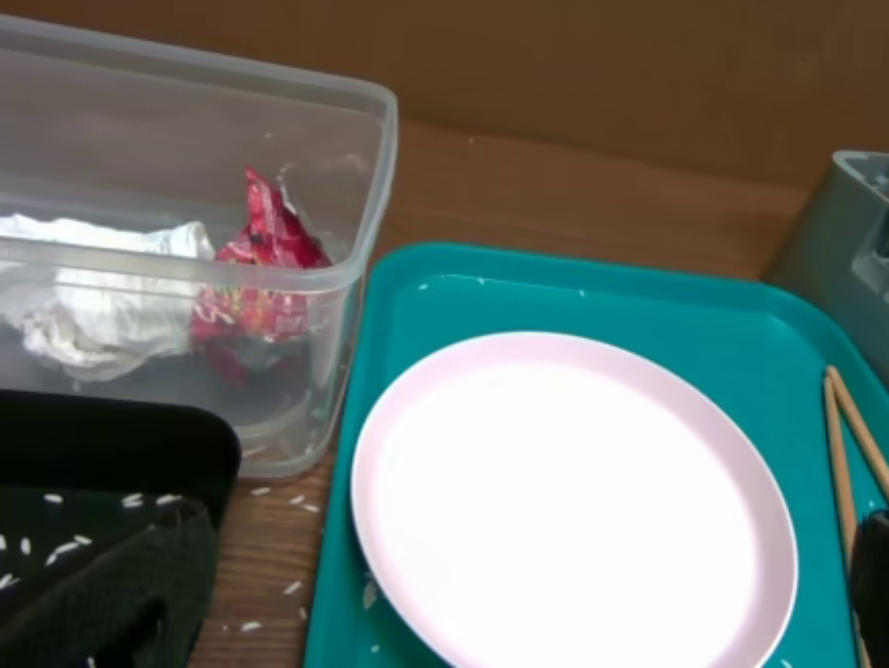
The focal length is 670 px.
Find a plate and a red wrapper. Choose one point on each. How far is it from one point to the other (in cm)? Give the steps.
Plate: pixel (572, 515), depth ≈ 28.4 cm
Red wrapper: pixel (244, 320), depth ≈ 22.5 cm
Offset across the image ≈ 14.2 cm
Depth offset = 28.4 − 22.5 = 5.9 cm
Total distance = √(offset across the image² + depth offset²) = √(14.2² + 5.9²) = 15.4 cm
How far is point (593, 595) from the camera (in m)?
0.26
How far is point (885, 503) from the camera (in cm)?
33.7
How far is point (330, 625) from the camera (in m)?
0.22
